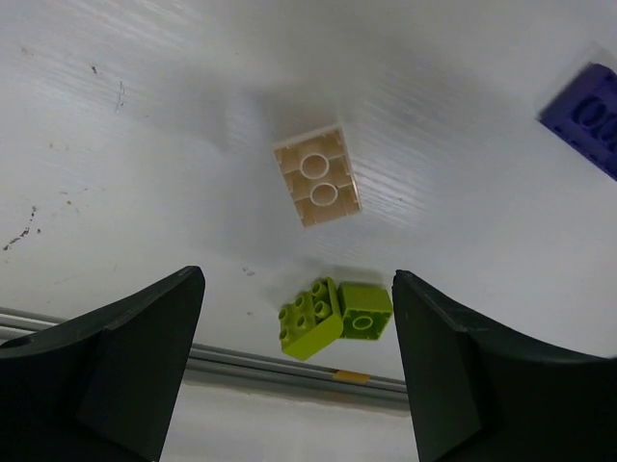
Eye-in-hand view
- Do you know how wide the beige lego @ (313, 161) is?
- 3.0 cm
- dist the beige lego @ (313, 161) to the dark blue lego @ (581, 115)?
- 12.8 cm
